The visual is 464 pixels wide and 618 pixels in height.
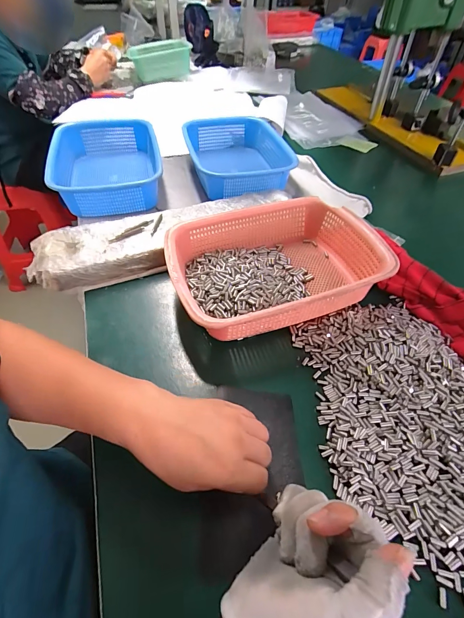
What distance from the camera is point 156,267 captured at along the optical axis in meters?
0.506

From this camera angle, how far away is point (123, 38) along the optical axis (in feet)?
4.492

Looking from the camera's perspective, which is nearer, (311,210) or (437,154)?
(311,210)

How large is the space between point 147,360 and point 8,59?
3.299ft

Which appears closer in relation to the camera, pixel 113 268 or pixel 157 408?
pixel 157 408

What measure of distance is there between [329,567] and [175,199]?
0.658 metres

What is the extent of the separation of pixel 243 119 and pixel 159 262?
489 millimetres

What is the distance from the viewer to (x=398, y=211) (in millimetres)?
724

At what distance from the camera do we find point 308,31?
1661 mm

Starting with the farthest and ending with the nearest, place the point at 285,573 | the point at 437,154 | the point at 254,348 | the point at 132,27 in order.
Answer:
the point at 132,27
the point at 437,154
the point at 254,348
the point at 285,573

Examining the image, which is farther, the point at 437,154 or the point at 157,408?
the point at 437,154

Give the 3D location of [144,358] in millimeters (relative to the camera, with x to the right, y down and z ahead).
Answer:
(-114, 64, 403)

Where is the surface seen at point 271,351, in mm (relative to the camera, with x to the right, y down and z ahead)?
(54, 58, 423)

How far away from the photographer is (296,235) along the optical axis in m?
0.564

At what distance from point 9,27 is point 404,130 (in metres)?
1.190

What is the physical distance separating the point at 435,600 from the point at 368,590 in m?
0.169

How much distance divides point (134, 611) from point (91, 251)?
1.414 ft

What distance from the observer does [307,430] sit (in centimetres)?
34.7

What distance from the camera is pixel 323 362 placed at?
403mm

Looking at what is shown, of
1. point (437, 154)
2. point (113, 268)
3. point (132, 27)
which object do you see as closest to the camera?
point (113, 268)

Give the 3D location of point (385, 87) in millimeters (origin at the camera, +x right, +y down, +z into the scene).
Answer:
(422, -610, 880)

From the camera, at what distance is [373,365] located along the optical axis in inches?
15.38

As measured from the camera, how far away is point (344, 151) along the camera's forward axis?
86.2 cm
